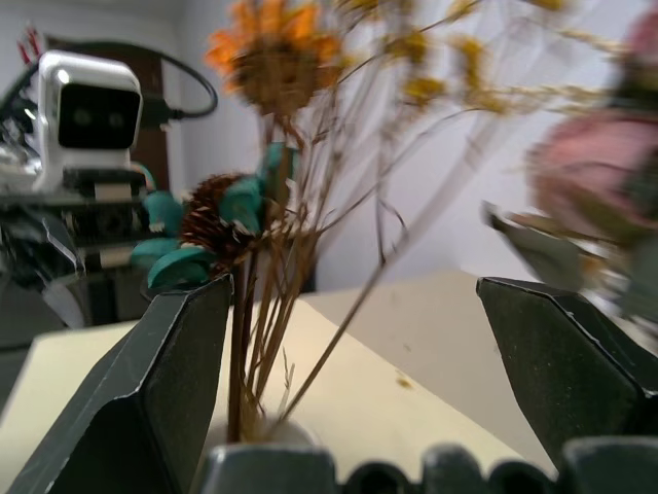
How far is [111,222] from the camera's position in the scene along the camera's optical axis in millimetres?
217

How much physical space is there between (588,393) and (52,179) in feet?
0.78

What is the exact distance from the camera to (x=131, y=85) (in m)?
0.22

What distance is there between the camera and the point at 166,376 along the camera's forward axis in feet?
0.20

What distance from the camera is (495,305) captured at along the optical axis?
0.10m

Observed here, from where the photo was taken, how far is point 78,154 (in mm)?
214

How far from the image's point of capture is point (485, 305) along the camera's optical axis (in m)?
0.10

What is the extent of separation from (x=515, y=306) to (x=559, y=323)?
16 millimetres

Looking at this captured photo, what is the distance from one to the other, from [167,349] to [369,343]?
1.659 ft

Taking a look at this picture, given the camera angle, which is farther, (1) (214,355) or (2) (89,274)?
(2) (89,274)

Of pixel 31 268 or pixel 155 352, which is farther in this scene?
pixel 31 268

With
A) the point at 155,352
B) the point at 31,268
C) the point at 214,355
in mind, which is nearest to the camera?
the point at 155,352

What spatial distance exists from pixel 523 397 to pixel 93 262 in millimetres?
197

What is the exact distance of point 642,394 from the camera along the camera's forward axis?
0.06m

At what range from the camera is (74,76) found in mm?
202

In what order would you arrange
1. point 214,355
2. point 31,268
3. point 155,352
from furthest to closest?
1. point 31,268
2. point 214,355
3. point 155,352

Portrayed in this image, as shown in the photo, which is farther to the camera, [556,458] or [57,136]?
[57,136]

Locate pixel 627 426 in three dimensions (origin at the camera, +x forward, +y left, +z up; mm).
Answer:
(59, -45, -27)

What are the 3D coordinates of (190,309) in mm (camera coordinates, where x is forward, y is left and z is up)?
(74, 25, -12)

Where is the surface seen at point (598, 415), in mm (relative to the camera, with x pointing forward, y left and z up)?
(64, -44, -27)

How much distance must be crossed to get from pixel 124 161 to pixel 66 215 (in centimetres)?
4.7

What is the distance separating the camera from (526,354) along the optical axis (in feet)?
0.27
